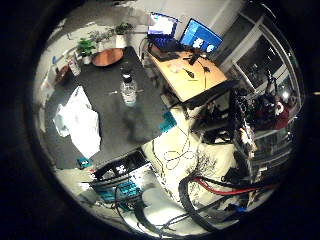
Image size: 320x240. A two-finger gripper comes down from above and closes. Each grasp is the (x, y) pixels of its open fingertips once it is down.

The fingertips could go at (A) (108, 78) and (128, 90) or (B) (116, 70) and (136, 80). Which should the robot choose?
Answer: B

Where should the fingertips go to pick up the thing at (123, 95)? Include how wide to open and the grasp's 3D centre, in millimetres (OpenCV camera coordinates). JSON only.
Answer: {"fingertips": [[119, 71], [133, 78]], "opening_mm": 66, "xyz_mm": [-145, -88, 218]}

